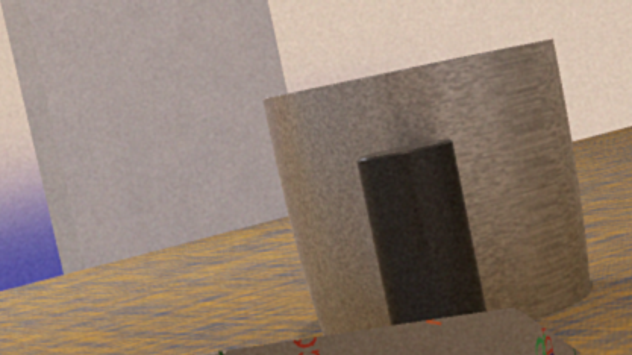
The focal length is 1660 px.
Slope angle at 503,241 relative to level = 87 degrees
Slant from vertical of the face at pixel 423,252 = 0 degrees
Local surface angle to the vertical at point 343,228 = 2 degrees
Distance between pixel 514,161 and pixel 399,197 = 0.07m
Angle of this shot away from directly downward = 87 degrees
